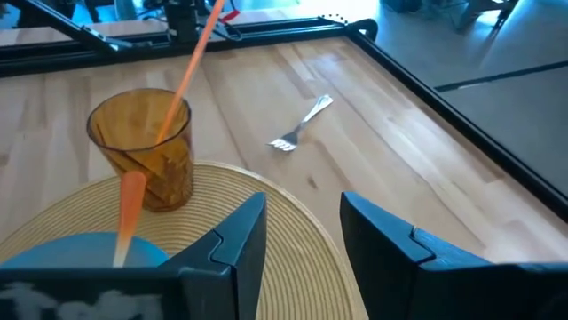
Should the gripper head right in the camera's view if it wants to get sideways closer to the orange straw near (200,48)?
Options: no | yes

no

Relative to the gripper, which way, left or right in the camera view, is the orange straw's sideways misalignment?
Options: right | left

left

If a level laser beam moves upward across the image from its bottom, which of the orange straw or the amber cup does it cross first?
Options: the amber cup | the orange straw

the amber cup

Want the amber cup farther from the image centre? Push it from which side, left or right?
Options: right | left

right

Suppose the image is cut in two down the middle and only the right piece is saved. Is the amber cup in the saved piece?
Options: yes | no

no

